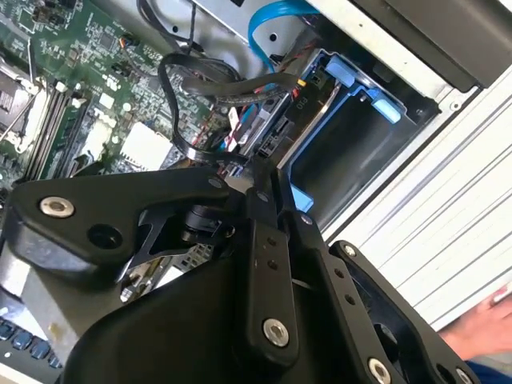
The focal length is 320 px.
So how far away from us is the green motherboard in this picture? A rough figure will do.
about 13 inches
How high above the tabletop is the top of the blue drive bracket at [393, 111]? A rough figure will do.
about 6 inches
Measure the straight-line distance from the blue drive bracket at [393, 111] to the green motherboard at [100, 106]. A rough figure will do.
about 12 inches
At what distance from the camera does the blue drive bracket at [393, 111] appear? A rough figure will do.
about 7 inches
